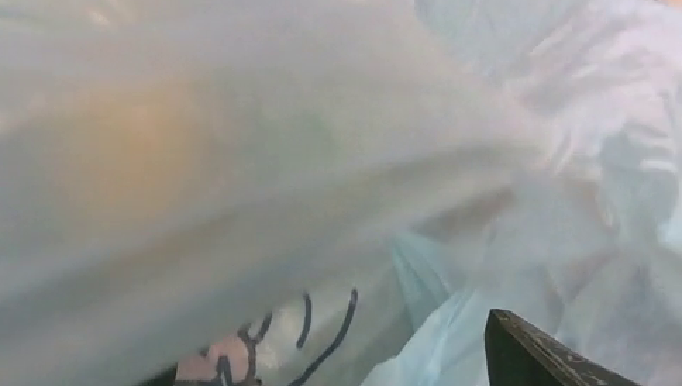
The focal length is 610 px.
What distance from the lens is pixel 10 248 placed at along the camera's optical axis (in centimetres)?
21.3

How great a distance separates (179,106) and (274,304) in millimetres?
95

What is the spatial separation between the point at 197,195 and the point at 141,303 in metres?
0.048

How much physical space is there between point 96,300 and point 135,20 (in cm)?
11.8

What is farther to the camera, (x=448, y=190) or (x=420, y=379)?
(x=448, y=190)

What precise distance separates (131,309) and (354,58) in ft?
0.501

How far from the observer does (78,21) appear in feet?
0.827

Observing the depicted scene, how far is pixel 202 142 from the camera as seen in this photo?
0.844ft

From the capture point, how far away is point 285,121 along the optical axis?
0.275 meters

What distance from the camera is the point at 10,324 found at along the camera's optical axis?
0.207m

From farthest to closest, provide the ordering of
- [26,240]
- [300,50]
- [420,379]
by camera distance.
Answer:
1. [300,50]
2. [420,379]
3. [26,240]

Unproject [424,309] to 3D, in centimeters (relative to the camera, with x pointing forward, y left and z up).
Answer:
(30.9, -4.3, -6.0)

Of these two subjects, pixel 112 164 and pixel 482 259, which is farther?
pixel 482 259

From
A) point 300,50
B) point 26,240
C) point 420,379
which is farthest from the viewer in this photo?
point 300,50

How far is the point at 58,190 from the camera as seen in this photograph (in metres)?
0.228

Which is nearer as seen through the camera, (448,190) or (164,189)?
(164,189)

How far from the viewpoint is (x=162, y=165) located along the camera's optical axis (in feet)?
0.812

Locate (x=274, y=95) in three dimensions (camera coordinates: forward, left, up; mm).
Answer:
(277, 29, 43)

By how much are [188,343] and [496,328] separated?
151 mm

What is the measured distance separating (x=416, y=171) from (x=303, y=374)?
110 millimetres

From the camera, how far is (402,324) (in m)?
0.311

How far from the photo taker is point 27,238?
0.712 ft

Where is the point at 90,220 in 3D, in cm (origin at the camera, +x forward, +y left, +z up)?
(22.9, 9.3, -1.1)
